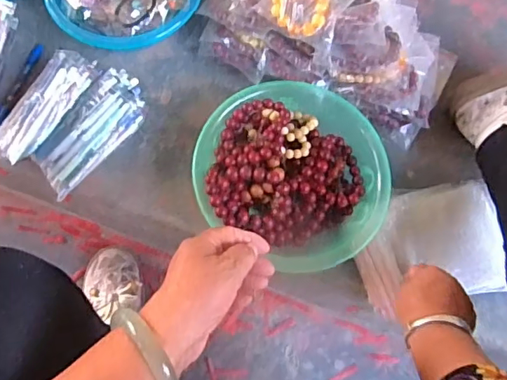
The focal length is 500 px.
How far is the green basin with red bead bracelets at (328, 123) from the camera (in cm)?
64.8
